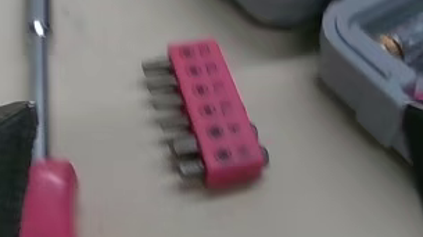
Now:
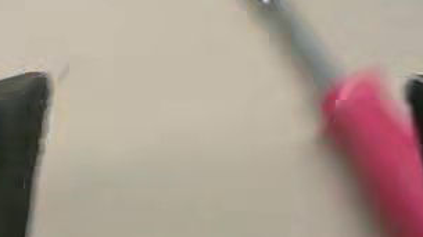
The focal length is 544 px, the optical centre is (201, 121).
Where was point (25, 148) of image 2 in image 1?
on the gripper
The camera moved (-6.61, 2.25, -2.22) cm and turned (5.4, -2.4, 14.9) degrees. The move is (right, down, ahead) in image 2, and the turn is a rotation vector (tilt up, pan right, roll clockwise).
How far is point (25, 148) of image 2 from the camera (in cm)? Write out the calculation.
Same point in image 1: it moves with the camera, so can't triangulate
Estimated depth ~ 8.4 cm
